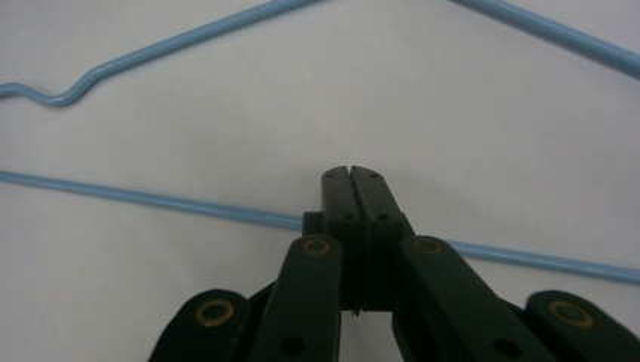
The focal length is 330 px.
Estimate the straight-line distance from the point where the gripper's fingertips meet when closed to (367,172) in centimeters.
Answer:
1.4

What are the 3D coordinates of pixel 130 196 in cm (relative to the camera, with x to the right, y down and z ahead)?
(-7.5, 0.6, 12.9)

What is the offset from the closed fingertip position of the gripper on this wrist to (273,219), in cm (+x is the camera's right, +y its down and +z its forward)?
(-2.5, 0.8, 0.7)

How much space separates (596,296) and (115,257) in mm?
169

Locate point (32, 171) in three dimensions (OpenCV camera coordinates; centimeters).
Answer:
(-12.3, -0.4, 13.9)

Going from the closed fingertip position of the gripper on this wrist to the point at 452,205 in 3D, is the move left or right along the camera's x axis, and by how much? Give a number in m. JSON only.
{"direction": "right", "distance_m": 0.036}

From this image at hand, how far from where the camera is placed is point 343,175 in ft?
0.35

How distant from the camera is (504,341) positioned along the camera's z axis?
4.7 centimetres

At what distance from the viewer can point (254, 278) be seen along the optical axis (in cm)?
11.9

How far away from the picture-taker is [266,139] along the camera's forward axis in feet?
0.41

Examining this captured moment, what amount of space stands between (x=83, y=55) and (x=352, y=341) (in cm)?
16.2

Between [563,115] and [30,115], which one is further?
[30,115]

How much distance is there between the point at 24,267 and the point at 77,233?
2.7 cm

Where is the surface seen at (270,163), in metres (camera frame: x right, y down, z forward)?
(-0.018, -0.006, 0.124)

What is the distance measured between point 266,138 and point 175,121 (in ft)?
0.13

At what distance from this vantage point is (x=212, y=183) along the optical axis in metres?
0.13

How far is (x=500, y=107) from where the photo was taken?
0.11 meters

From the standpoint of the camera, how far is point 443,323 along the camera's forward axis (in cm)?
5.3

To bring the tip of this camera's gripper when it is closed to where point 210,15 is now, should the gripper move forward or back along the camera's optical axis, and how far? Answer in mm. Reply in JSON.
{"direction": "forward", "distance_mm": 24}

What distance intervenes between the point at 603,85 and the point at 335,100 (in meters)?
0.09

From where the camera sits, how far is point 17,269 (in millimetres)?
134

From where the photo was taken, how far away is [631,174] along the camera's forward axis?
0.343 ft

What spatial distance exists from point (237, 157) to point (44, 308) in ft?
0.32

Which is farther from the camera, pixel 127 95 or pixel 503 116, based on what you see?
pixel 127 95

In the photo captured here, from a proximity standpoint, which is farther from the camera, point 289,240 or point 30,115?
point 30,115
